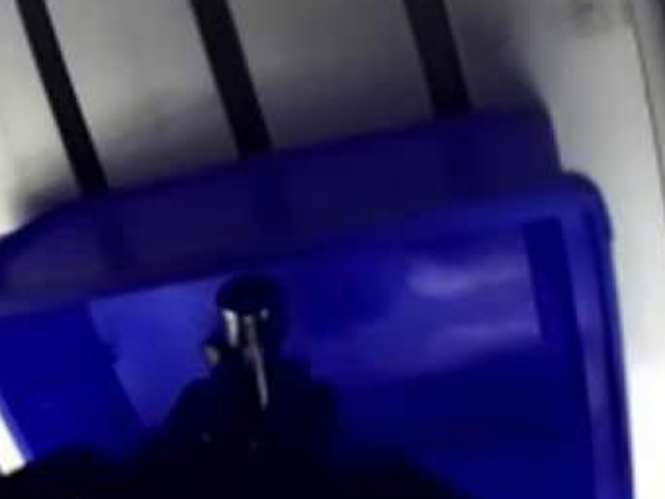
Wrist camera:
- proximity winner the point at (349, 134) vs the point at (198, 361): The point at (349, 134).
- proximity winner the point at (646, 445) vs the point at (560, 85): The point at (560, 85).
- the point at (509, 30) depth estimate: 162 mm.
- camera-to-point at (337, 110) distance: 178 mm.
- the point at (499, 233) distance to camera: 179 mm.
